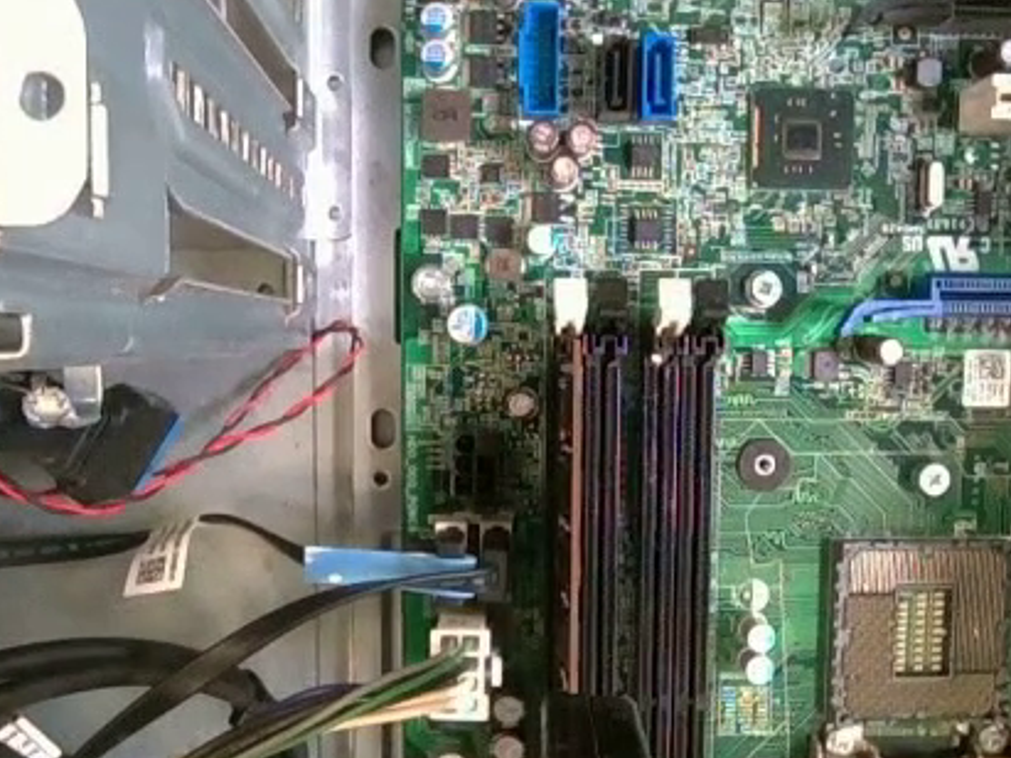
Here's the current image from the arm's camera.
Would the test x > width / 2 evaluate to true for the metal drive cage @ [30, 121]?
no
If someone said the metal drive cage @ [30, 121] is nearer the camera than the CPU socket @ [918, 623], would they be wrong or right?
right
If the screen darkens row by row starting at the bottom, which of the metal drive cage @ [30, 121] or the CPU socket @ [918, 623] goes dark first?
the CPU socket
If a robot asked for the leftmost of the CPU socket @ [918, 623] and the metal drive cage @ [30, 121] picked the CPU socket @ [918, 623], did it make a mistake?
yes
